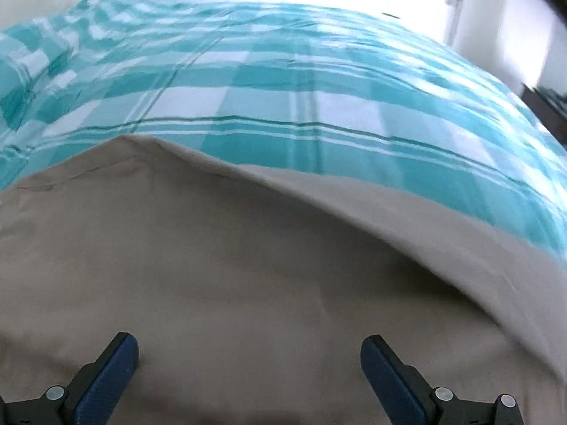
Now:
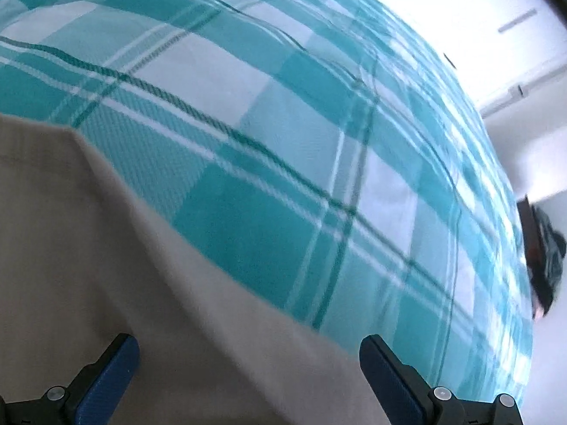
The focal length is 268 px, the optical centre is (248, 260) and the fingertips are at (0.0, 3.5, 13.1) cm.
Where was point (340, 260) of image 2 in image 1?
[320, 148]
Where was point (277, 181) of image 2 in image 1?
[252, 127]
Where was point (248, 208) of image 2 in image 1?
[240, 144]
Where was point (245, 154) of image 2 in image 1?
[226, 123]
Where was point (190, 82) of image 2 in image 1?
[179, 108]
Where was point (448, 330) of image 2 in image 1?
[471, 177]
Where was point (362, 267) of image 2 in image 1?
[343, 148]
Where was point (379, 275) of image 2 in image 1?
[364, 150]
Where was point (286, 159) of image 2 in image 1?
[254, 116]
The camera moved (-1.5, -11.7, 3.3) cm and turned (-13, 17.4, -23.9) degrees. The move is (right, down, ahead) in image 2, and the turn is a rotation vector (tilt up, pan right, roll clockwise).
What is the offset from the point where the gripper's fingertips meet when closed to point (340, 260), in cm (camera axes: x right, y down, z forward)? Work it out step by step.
Same point in image 1: (320, 148)
Lens distortion: noticeable, but triangulation still works here
Corrected for the turn = (320, 148) rotated by (13, -17.4, 23.9) degrees = (296, 105)
Disparity in y = 105 - 260 = -155 px
Pixels from centre = 105 - 260 = -155 px
Depth = (focal length * move down - pixels from centre * move ahead) / disparity = (268 * (-11.7) - (-155) * 3.3) / (-155) = (-3135.6 - (-511.5)) / (-155) = -2624.1 / (-155) = 16.9 cm
Right of the camera ≈ 6.1 cm
Down from the camera ≈ 0.0 cm
Offset = (right, down, depth) - fingertips = (6.1, 0.0, 16.9) - (0.0, 3.5, 13.1) = (6.1, -3.5, 3.8) cm
Would closing now pinch that exact spot? no
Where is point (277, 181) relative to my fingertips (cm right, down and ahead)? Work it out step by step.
Same point in image 1: (252, 127)
Lens distortion: too large to triangulate
Depth ≈ 15.3 cm
Right of the camera ≈ 1.7 cm
Down from the camera ≈ -4.7 cm
Offset = (right, down, depth) - fingertips = (1.7, -4.7, 15.3) - (0.0, 3.5, 13.1) = (1.7, -8.2, 2.2) cm
Would closing now pinch that exact spot? no
